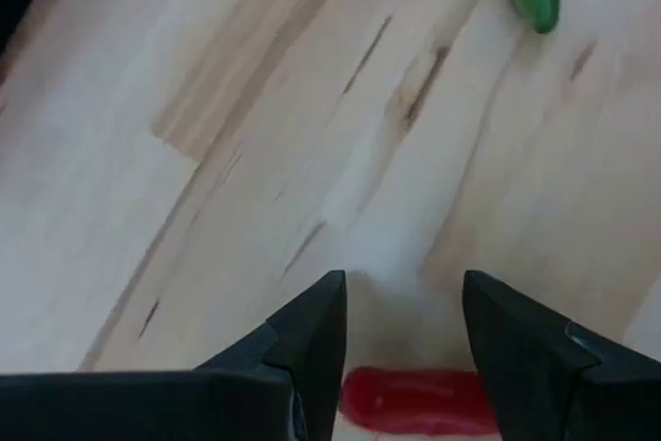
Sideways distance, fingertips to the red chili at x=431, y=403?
Something like 0.6 cm to the right.
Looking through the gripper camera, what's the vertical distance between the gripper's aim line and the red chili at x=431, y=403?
Jog 2.1 cm down.
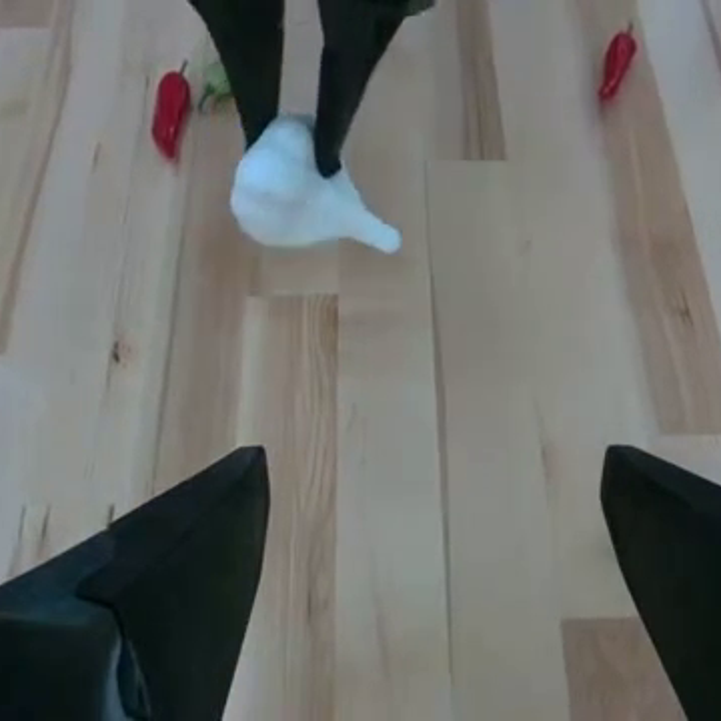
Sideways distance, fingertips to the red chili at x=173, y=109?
Something like 11.9 cm to the left.
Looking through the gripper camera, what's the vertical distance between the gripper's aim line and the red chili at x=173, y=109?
Jog 6.7 cm up.
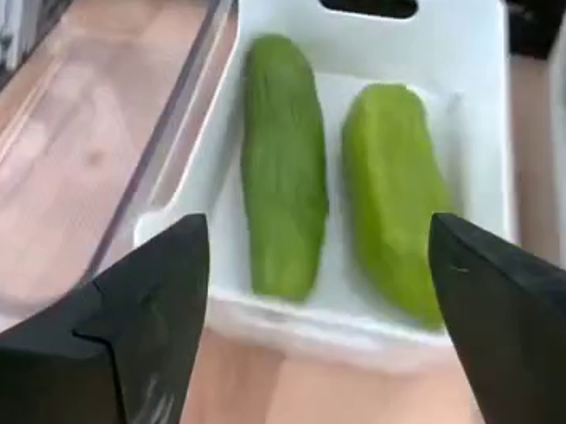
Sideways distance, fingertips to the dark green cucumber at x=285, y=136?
Something like 0.5 cm to the left.
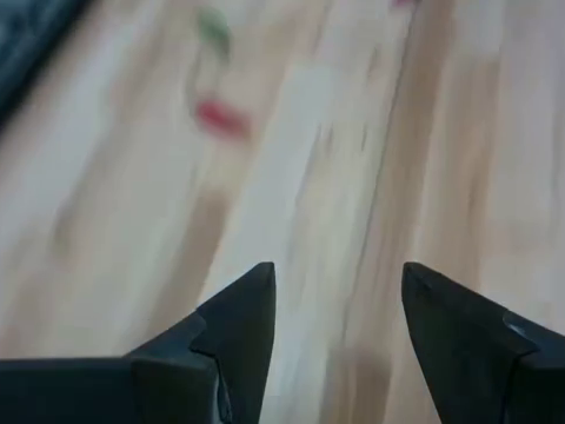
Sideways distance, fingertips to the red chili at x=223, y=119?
Something like 7.8 cm to the left.
